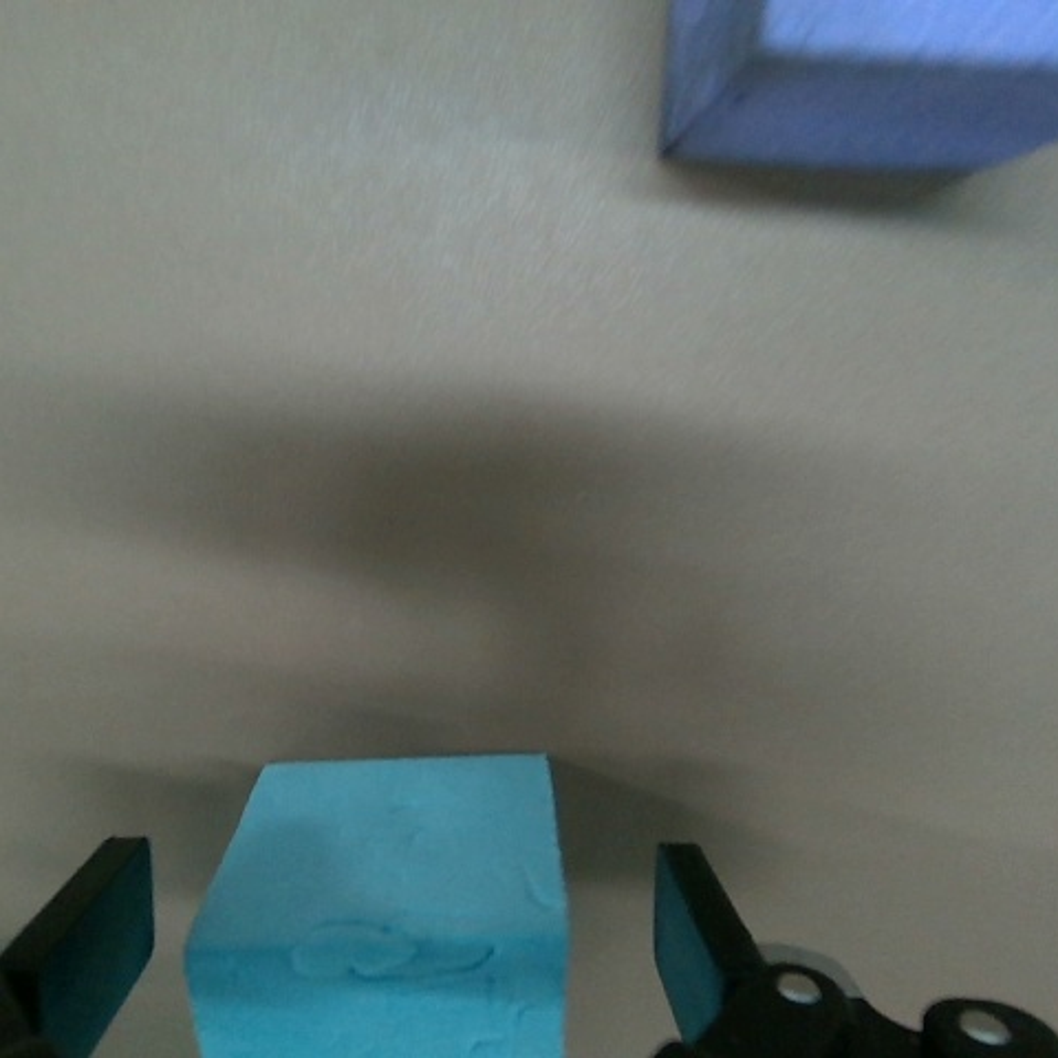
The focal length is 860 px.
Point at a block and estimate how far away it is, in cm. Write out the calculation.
Pixel: (382, 920)
Opposite edges: (203, 907), (565, 907)
Size in pixels = 565 − 203 = 362 px
Real size ≈ 5.9 cm
Depth = focal length × real size / size in pixels = 860 × 5.9 / 362 = 14.0 cm
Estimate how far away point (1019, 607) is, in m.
0.172
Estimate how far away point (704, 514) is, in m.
0.169
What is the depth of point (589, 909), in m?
0.193
